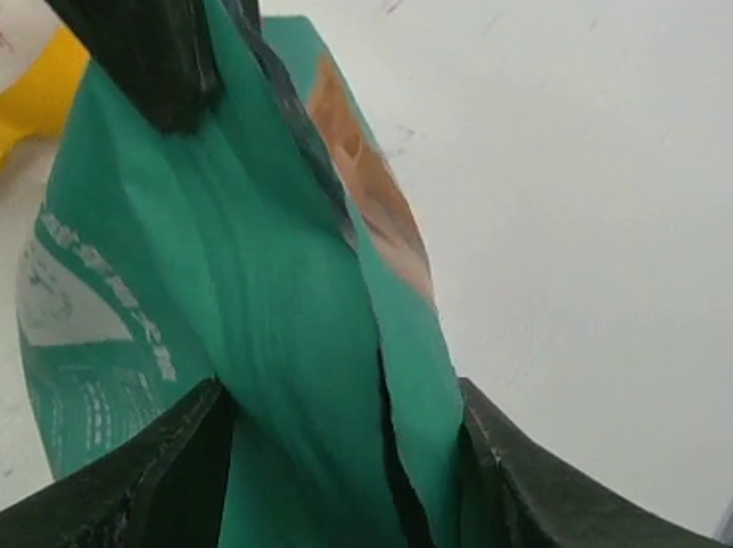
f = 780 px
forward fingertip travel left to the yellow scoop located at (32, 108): 23.5 cm
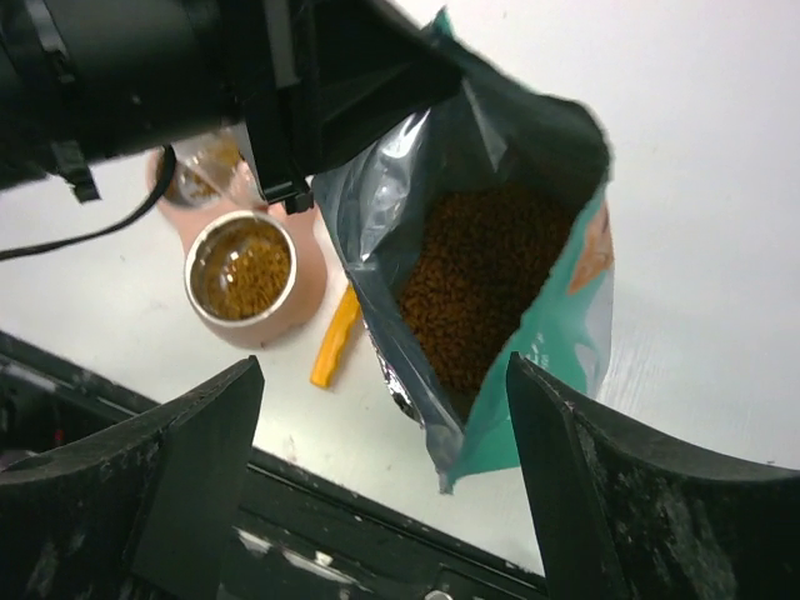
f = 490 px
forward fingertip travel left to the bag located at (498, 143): 12.7 cm
